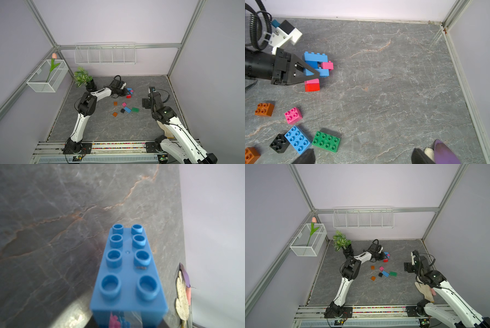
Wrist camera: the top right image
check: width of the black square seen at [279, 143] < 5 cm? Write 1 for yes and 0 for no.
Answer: 1
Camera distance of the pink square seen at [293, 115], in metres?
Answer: approx. 0.303 m
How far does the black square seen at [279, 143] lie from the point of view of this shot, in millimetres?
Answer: approx. 281 mm
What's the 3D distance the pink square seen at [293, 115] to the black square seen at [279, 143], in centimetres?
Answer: approx. 6.7 cm
